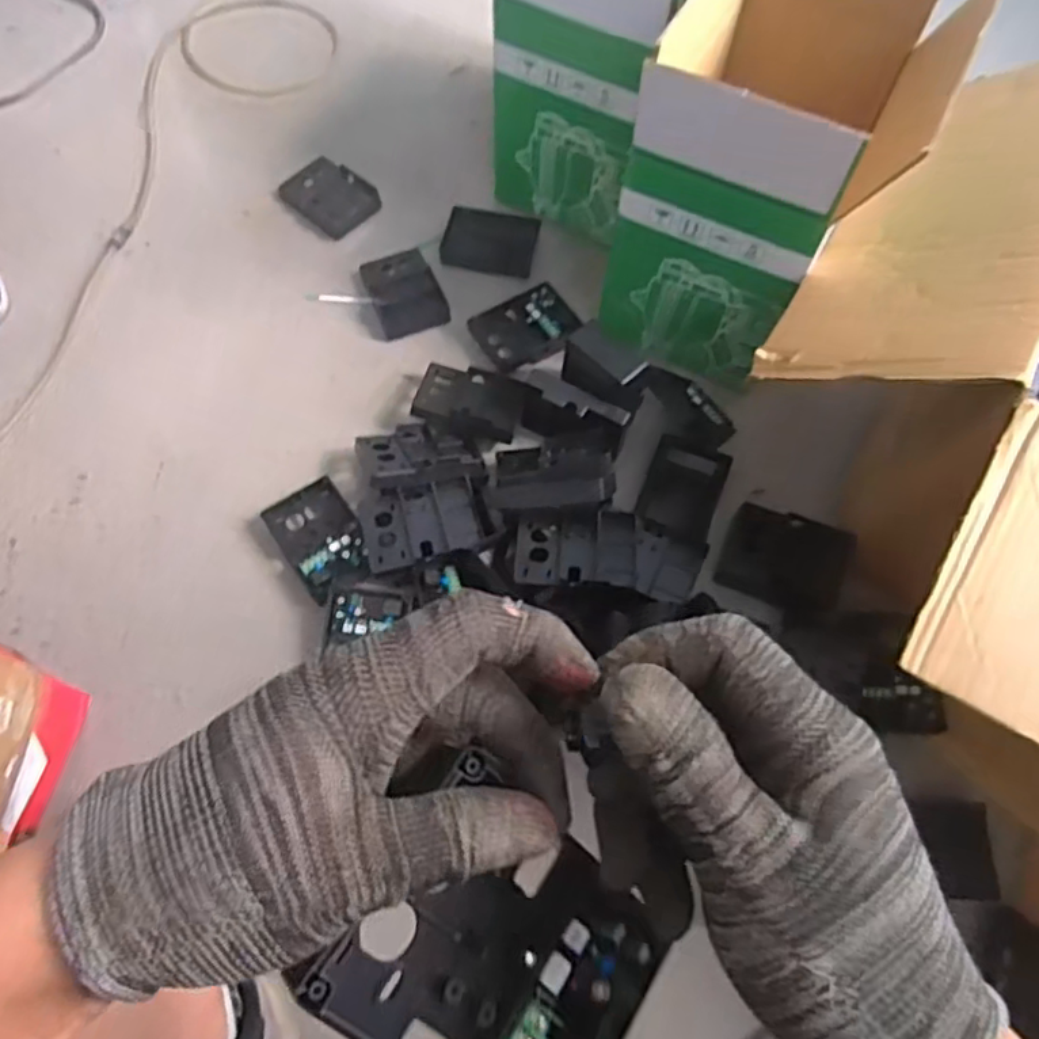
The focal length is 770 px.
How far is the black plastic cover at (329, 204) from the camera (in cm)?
107.6
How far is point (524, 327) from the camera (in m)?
0.97
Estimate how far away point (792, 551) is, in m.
0.84
